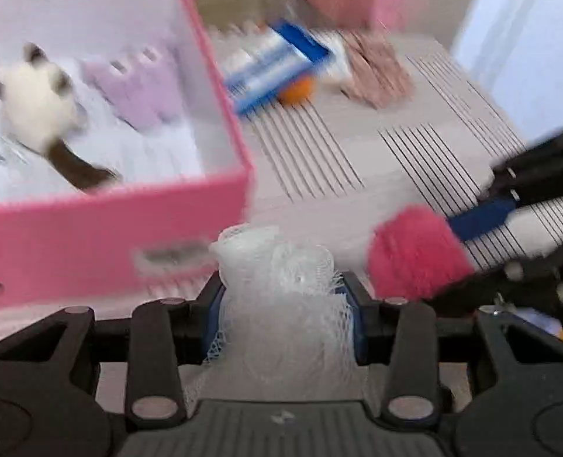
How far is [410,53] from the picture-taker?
0.559 m

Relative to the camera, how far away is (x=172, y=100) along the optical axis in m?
0.380

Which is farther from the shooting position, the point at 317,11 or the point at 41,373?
the point at 317,11

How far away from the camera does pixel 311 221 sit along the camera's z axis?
0.357m

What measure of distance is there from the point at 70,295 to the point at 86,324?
20.8 cm

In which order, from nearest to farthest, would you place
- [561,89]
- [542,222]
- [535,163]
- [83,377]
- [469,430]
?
[469,430], [83,377], [535,163], [542,222], [561,89]

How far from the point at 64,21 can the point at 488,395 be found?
0.468 metres

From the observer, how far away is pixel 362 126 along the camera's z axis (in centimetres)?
44.2

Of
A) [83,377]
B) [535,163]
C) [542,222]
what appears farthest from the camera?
[542,222]

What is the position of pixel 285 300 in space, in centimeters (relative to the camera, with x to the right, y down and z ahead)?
(0.1, 2.1, 12.6)

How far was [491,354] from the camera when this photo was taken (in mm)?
79

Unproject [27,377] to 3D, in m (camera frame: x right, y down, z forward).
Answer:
(-0.043, 0.027, 0.063)

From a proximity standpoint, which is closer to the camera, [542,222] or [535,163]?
[535,163]

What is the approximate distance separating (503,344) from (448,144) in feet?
1.351

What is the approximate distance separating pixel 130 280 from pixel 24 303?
81 millimetres

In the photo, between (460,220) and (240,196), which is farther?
(240,196)

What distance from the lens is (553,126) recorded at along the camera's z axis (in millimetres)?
1133

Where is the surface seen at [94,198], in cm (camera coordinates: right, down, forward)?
(-9.2, -1.3, 20.1)

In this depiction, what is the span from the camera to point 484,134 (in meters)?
0.477

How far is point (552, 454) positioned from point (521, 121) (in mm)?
1223

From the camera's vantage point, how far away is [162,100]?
1.228ft

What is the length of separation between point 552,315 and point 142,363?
140 mm

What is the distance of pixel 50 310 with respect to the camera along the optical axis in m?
0.270
